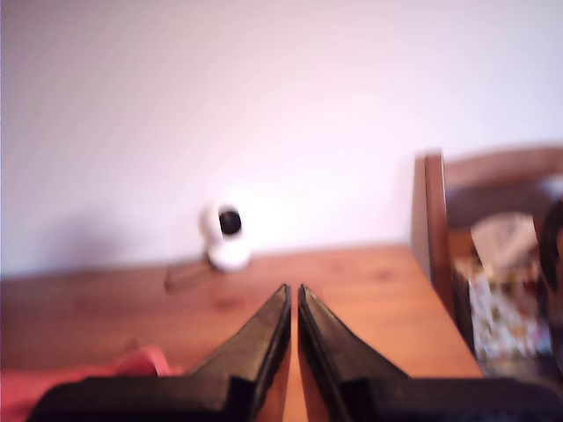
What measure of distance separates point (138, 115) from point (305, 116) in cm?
31.0

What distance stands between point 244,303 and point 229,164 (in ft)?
0.960

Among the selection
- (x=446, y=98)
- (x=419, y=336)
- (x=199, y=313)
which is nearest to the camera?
(x=419, y=336)

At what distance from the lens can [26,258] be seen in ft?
2.772

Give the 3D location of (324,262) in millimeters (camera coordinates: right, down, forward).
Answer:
(66, 91, 705)

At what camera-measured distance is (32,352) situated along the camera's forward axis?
1.754 feet

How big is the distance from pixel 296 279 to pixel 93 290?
0.367 metres

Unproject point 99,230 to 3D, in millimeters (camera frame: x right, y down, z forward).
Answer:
(-384, 41, 826)

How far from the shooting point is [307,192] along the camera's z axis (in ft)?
2.558

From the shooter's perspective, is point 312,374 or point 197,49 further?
point 197,49

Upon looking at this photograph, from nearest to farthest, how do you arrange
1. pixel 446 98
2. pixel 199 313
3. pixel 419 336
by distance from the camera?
pixel 419 336 → pixel 199 313 → pixel 446 98

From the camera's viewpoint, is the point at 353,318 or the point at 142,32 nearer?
the point at 353,318

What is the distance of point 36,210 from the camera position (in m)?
0.814

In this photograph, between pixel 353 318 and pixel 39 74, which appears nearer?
pixel 353 318

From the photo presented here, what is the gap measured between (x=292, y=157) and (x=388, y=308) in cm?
34.7

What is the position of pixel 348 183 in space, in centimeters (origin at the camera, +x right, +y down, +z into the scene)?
(11.9, -5.4, 77.1)

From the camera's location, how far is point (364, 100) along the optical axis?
721 mm

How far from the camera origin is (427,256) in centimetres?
79.6

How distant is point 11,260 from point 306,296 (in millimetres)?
937

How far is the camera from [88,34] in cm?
70.4

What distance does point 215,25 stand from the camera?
0.691 m

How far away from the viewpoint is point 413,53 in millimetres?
691

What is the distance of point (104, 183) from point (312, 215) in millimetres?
416
